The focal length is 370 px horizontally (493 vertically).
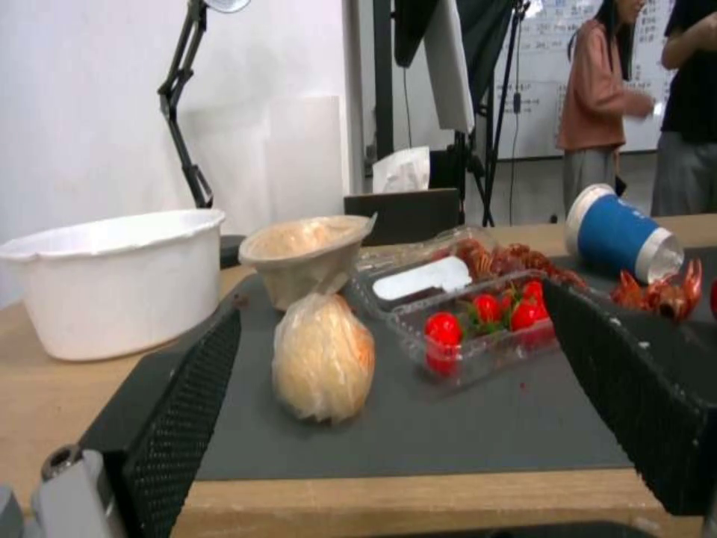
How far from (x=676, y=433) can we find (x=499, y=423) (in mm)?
186

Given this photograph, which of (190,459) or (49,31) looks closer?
(190,459)

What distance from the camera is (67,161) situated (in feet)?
2.714

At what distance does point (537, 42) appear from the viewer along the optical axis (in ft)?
7.554

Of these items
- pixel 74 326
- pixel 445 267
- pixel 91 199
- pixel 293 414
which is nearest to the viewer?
pixel 293 414

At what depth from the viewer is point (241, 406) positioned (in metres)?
0.286

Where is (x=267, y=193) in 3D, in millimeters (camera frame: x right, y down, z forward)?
(-204, -139, 827)

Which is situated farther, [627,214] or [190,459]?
[627,214]

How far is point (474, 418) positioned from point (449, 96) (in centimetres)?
127.7

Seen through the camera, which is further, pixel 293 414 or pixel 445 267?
pixel 445 267

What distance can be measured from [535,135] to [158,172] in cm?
236.2

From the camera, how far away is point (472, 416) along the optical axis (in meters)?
0.256

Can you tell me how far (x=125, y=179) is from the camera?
83.1 centimetres

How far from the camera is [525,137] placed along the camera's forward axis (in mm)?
2437

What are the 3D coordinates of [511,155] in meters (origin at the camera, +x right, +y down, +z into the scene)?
(1.054, -0.612, 2.465)

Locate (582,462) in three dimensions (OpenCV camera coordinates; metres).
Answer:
(0.133, 0.083, 0.213)

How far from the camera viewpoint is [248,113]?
31.31 inches

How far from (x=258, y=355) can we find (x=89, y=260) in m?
0.167

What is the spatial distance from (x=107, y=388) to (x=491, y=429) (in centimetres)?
32.7

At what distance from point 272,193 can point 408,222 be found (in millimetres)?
305

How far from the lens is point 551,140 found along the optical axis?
2.449m

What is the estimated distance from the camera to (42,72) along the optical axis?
2.593 feet

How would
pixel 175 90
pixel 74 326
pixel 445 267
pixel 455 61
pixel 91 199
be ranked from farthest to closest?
pixel 455 61, pixel 91 199, pixel 175 90, pixel 445 267, pixel 74 326
